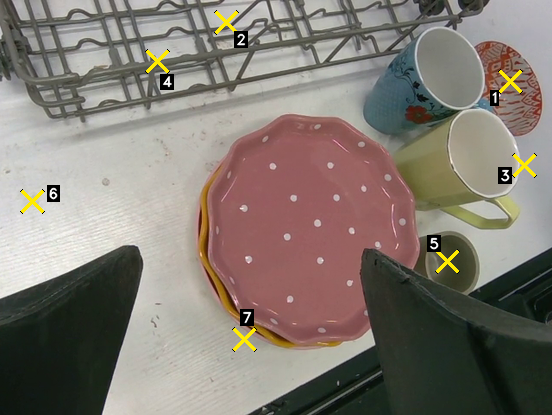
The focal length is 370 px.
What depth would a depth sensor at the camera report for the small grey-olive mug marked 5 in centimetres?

40.9

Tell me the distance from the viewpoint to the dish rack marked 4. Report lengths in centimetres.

33.0

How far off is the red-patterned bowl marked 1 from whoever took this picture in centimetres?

47.6

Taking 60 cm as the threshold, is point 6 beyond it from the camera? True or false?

False

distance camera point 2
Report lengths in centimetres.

39.3

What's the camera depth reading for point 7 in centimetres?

34.4

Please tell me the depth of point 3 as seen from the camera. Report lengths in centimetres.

51.3

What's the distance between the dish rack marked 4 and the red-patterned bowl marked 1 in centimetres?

42.6

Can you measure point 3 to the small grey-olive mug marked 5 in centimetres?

21.6

